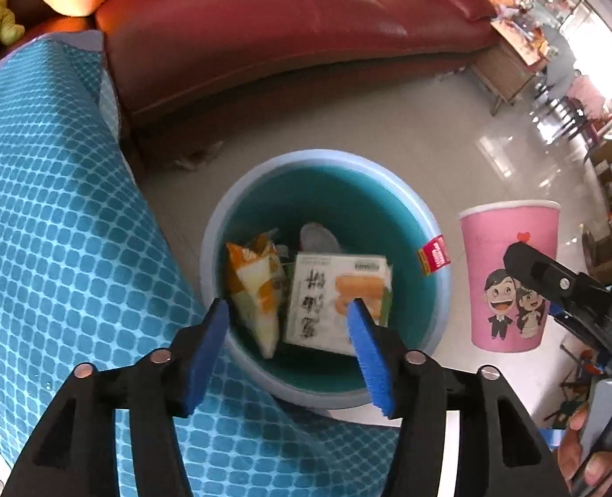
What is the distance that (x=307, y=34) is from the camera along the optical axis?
40.0 cm

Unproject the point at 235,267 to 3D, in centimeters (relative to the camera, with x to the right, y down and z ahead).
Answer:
(-6.3, 1.8, 24.0)

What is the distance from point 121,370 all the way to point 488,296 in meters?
0.17

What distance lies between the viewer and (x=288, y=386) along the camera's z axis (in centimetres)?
19.0

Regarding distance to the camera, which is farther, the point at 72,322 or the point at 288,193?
the point at 288,193

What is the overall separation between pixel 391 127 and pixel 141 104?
86.0 cm

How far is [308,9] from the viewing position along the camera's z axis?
0.39 meters

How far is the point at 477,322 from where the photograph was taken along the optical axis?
0.13 metres

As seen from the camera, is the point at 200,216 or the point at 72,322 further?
the point at 200,216

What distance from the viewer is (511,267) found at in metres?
0.12

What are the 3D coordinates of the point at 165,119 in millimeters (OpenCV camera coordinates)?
(-249, -231, 399)

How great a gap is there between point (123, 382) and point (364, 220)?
0.990ft

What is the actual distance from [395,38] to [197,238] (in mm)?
734

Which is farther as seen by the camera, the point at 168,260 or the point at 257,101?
the point at 257,101

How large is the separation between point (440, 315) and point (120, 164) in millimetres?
308

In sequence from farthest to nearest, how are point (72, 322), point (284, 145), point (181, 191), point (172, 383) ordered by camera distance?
point (284, 145) → point (181, 191) → point (72, 322) → point (172, 383)

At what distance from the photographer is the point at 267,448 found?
0.381ft

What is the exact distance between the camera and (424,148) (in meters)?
0.93

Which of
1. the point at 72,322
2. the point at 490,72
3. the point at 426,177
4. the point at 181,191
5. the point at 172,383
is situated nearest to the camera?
the point at 172,383

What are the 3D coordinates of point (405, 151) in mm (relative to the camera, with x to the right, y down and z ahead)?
(365, -343, 892)

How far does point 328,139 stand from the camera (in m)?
0.81

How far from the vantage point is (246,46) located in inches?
13.95

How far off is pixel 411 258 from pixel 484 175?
106.9 centimetres
